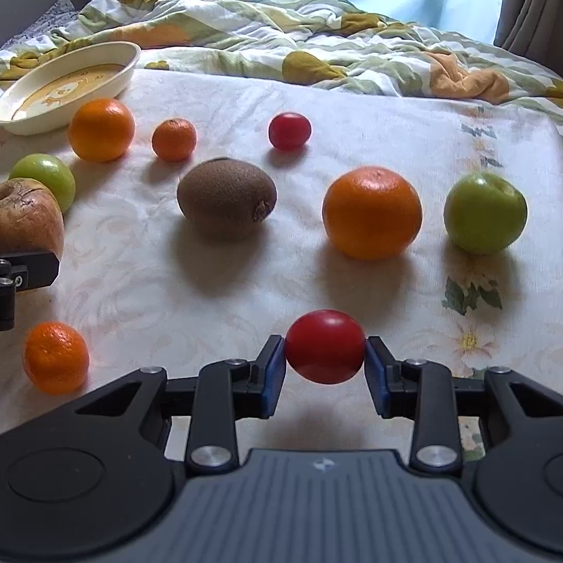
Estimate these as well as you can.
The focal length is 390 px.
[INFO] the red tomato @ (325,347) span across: 28 millimeters
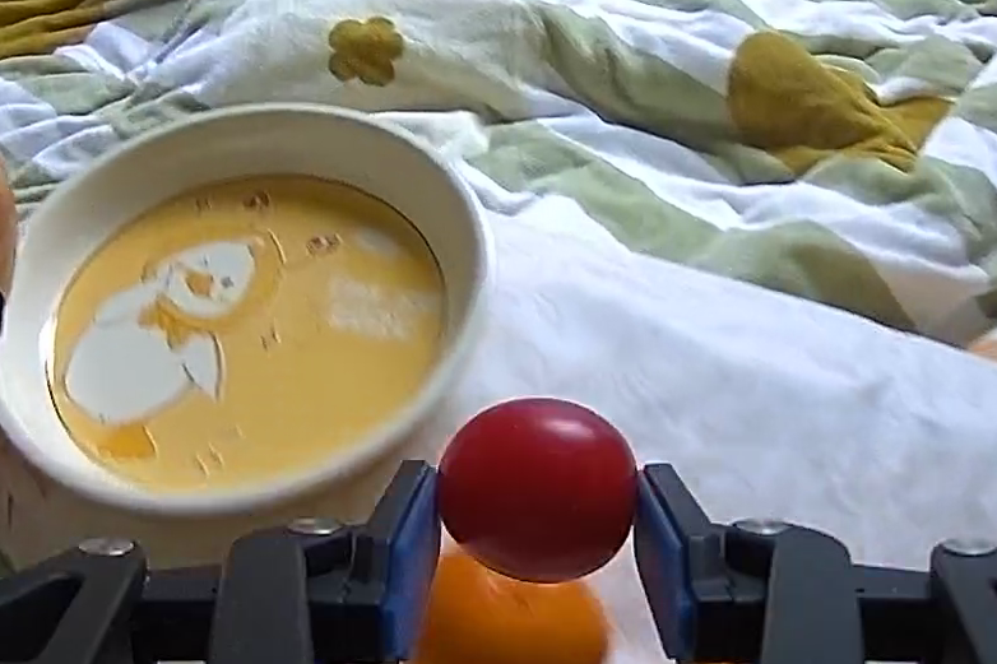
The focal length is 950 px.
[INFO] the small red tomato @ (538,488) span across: 28 millimeters
